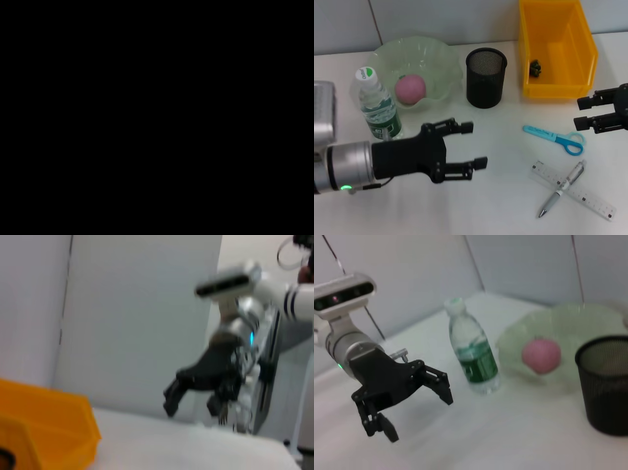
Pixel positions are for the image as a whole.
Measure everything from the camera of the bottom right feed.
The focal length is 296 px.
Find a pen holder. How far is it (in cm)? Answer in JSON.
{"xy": [606, 382], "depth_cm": 33.0}
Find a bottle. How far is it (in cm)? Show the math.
Location: (473, 353)
Edge pixels: (454, 352), (487, 339)
Span in pixels = sqrt((487 - 454)^2 + (352 - 339)^2) = 35 px
Actual span ≈ 5.9 cm
Distance = focal length * actual span / span in pixels = 296 * 5.9 / 35 = 49.9 cm
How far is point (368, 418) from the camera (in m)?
0.336
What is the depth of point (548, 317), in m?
0.593
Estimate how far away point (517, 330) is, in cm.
58.8
